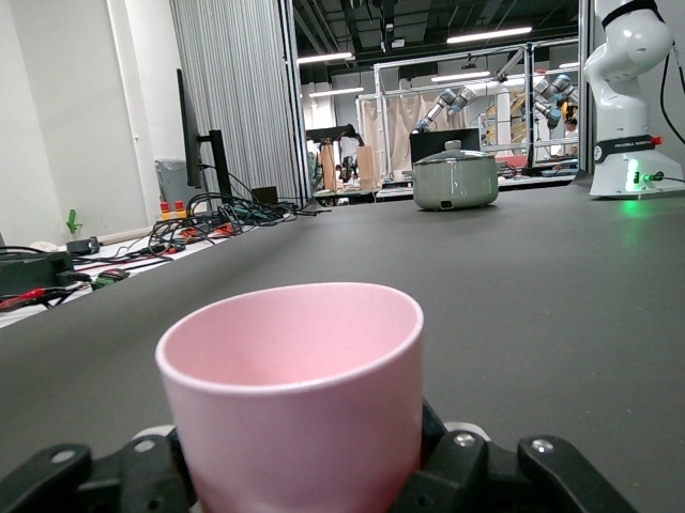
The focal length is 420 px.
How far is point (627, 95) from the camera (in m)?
1.01
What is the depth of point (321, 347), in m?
0.15
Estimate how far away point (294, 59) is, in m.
1.77
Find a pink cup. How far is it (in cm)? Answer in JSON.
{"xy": [262, 416], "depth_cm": 8.7}
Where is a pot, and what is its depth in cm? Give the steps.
Position in the image: (453, 179)
Opposite edges: (414, 178), (497, 171)
Size in pixels = √((497 - 414)² + (178 - 171)²) = 83 px
Physical size ≈ 23.4 cm
Distance from the camera = focal length × physical size / size in pixels = 420 × 23.4 / 83 = 118.4 cm
